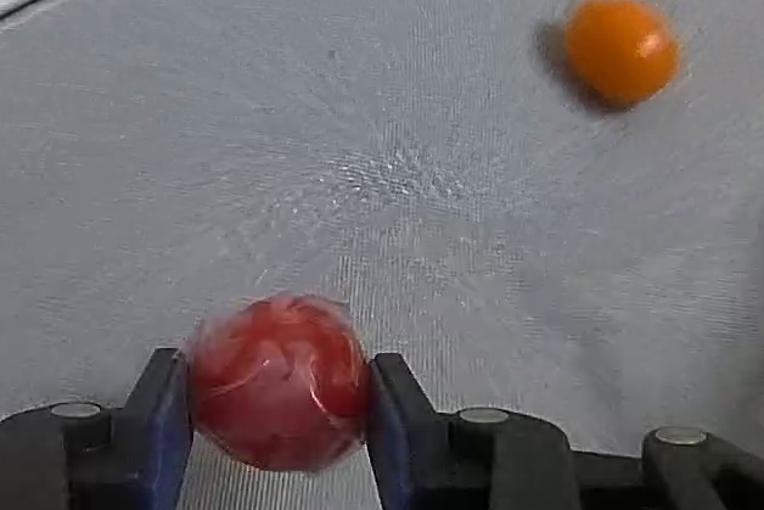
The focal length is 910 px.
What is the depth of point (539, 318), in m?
0.24
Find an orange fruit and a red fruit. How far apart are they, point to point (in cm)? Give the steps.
Orange fruit: pixel (624, 52), depth ≈ 27.7 cm
Red fruit: pixel (280, 387), depth ≈ 14.0 cm
Difference in the image plane ≈ 13.0 cm
Depth difference = 27.7 - 14.0 = 13.7 cm
Total distance = √(difference in the image plane² + depth difference²) = √(13.0² + 13.7²) = 18.9 cm
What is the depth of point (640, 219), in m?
0.26
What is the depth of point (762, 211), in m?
0.27
